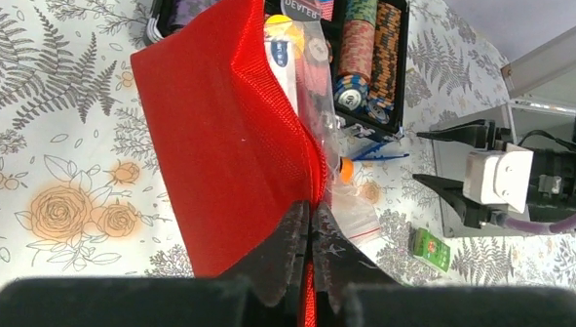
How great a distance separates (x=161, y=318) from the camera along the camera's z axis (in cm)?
3.3

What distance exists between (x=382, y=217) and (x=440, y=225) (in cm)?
10.8

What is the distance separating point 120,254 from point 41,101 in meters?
0.134

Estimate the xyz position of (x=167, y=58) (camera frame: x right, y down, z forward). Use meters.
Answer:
(-0.052, -0.046, 0.184)

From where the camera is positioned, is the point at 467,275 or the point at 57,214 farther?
the point at 467,275

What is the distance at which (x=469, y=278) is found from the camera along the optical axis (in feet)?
1.886

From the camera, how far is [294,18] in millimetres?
452

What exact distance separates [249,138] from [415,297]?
5.10 inches

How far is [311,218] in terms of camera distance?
12.5cm

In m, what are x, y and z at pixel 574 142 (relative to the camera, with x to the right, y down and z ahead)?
(0.266, -0.020, 0.369)

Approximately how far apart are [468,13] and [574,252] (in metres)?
0.491

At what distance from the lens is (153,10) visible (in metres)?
0.355

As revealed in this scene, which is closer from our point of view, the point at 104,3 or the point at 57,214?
the point at 57,214

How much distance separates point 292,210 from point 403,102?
16.11 inches

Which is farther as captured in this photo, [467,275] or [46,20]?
[467,275]

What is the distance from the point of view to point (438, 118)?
595 mm

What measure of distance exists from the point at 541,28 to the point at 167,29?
618mm

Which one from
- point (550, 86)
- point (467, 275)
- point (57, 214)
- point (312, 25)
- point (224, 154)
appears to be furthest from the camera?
point (467, 275)

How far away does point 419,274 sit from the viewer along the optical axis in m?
0.523

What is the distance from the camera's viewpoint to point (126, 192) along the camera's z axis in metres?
0.355

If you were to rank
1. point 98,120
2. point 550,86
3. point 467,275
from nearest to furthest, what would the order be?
point 98,120, point 550,86, point 467,275

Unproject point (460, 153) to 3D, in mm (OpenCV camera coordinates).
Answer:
(228, -13, 539)

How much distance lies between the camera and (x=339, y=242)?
0.102 metres
